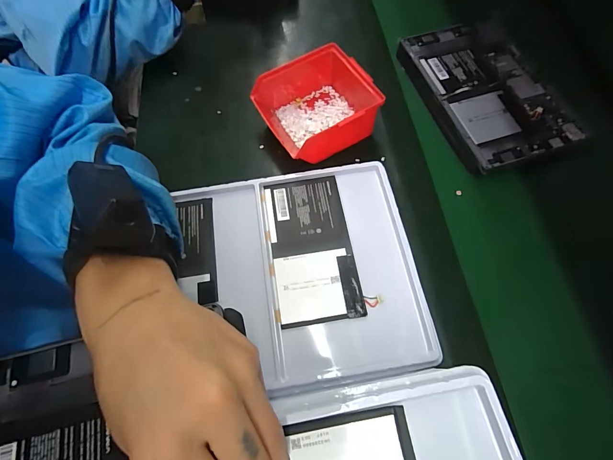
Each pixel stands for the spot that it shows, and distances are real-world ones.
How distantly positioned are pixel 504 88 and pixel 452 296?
12.48 inches

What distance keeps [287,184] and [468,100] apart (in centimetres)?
28.5

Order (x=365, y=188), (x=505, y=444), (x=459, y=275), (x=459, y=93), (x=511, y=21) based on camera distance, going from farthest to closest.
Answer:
(x=511, y=21)
(x=459, y=93)
(x=365, y=188)
(x=459, y=275)
(x=505, y=444)

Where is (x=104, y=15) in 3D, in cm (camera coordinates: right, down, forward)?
(-27.1, -28.7, 43.9)

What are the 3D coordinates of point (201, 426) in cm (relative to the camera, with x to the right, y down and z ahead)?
(-4.3, 8.1, 13.4)

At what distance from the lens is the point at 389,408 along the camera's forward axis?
0.225 metres

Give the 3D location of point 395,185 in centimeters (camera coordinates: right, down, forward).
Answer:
(11.5, -5.8, 42.4)

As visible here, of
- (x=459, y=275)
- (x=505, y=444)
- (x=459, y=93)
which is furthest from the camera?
(x=459, y=93)

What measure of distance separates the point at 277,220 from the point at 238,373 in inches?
9.93

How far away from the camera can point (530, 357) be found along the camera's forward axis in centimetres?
34.9

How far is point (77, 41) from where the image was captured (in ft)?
1.429

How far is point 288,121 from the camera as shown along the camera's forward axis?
1.508 feet

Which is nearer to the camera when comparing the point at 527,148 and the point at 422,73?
the point at 527,148

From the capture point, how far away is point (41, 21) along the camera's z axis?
1.381 feet

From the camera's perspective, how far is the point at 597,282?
0.488m

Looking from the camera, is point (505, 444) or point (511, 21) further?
point (511, 21)

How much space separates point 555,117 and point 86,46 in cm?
64.1

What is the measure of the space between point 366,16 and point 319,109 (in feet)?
0.690

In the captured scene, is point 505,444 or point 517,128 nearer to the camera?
point 505,444

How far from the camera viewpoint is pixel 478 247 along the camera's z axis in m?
0.397

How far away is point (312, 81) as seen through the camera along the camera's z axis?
1.581 ft

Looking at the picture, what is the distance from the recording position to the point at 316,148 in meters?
0.402

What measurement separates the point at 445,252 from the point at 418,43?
13.45 inches
